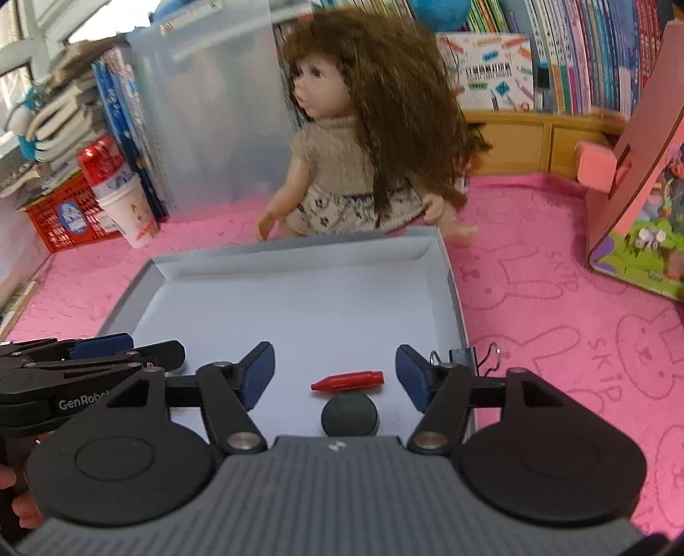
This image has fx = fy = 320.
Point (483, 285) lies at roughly 245 millimeters from the camera.
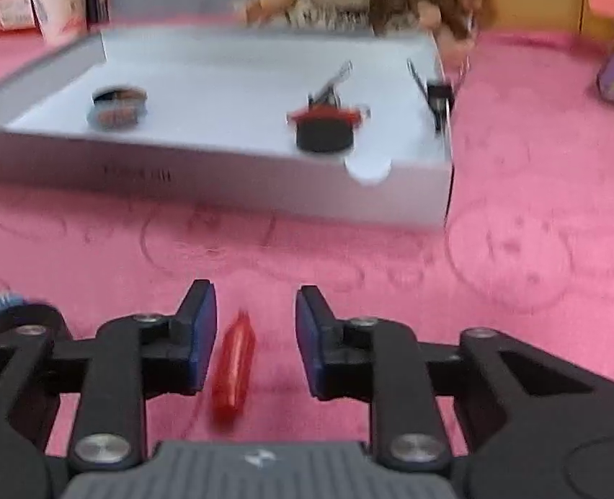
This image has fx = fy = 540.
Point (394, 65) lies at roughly 414 millimeters from the camera.
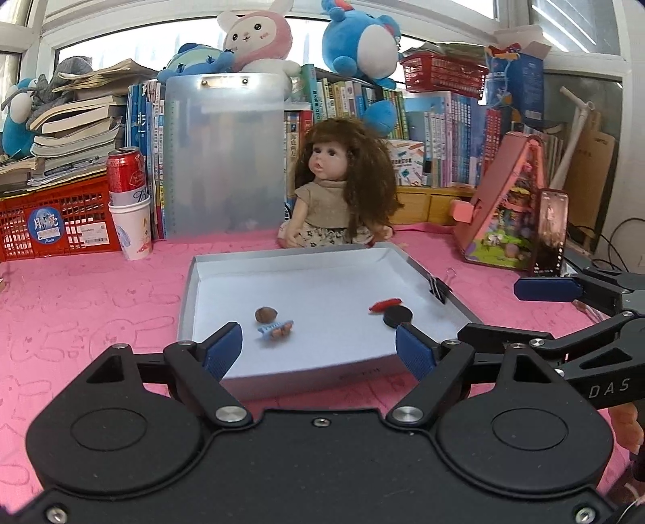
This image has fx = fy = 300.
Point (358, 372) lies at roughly 241 millimeters from the camera.
